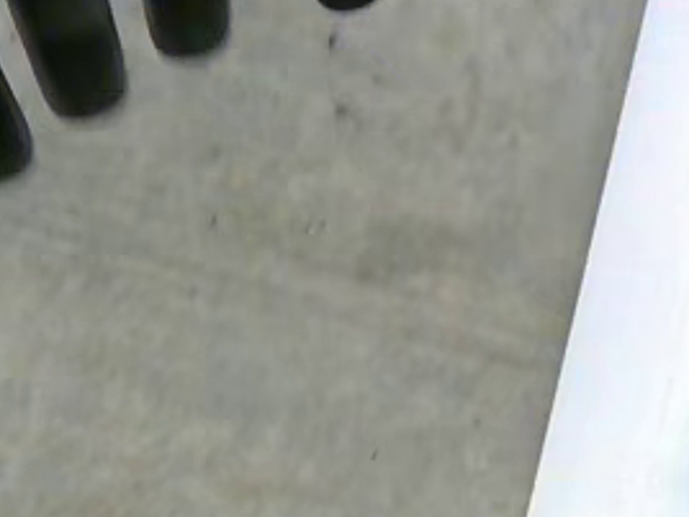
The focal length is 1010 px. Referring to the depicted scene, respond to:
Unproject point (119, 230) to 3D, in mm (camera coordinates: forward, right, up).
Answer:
(545, -119, 14)

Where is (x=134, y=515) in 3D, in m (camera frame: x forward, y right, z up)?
(0.513, -0.108, -0.133)

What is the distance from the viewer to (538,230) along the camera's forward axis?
22.23 inches

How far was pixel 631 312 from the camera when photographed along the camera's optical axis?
17.65 inches

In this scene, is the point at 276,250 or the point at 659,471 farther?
the point at 276,250

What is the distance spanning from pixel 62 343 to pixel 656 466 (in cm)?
31.3

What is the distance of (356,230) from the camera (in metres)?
0.556

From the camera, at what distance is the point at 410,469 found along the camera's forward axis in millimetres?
530

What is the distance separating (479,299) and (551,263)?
0.046m

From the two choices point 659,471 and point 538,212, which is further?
point 538,212

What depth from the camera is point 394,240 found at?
55.6 centimetres

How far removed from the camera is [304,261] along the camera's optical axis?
0.550 metres

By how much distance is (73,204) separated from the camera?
21.48 inches

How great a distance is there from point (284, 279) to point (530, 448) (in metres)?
0.162

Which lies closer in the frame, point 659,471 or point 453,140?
point 659,471

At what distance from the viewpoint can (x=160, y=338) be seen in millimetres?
534

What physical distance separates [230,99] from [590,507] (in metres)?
0.293

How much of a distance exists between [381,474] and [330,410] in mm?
44

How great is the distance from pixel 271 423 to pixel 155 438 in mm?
61

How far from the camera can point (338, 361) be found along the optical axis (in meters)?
0.540

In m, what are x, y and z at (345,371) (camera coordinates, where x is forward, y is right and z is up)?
(0.539, 0.001, -0.061)
